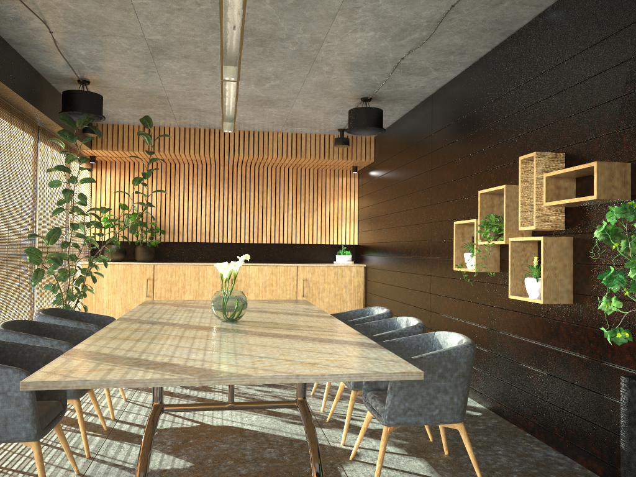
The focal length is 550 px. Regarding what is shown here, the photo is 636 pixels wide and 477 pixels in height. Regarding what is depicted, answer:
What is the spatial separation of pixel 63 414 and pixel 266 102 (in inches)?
195

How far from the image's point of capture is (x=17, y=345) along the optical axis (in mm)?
3600

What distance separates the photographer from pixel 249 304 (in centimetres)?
591

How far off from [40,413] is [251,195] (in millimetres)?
7239

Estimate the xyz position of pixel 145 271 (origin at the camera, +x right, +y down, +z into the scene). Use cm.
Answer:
(-293, 55, 934)

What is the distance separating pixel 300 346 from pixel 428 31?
3.19 metres

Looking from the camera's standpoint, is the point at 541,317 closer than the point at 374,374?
No

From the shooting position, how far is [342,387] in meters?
4.77

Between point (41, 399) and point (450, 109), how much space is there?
500 cm

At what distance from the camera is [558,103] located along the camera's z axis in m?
4.27

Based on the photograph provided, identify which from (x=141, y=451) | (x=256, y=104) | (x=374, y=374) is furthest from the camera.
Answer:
(x=256, y=104)

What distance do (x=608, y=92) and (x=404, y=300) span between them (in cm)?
459

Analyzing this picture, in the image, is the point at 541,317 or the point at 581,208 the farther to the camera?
the point at 541,317

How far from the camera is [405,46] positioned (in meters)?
5.32

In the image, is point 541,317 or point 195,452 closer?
point 195,452

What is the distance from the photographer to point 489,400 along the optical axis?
208 inches

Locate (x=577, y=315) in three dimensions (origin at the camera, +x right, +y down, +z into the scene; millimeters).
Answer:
(1884, 557, 4001)

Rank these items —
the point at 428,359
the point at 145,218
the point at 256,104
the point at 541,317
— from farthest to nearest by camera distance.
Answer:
1. the point at 145,218
2. the point at 256,104
3. the point at 541,317
4. the point at 428,359

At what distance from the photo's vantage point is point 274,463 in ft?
12.8

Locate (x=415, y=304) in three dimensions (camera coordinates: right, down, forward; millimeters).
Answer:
(1307, 875, 7357)

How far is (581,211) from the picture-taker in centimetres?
398

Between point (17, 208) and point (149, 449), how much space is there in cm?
459

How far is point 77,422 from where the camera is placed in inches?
188
